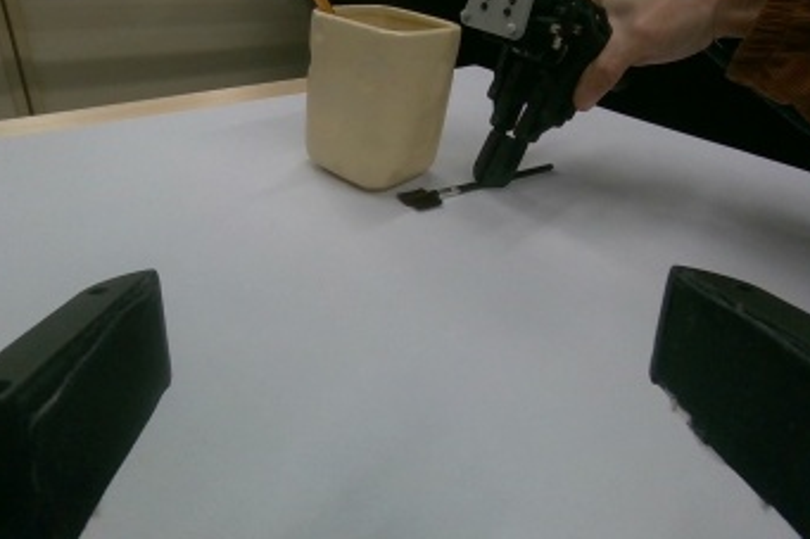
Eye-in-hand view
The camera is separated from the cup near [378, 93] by 33 centimeters.
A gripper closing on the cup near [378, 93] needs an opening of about 10 centimeters.
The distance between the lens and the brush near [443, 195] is 38 centimeters.
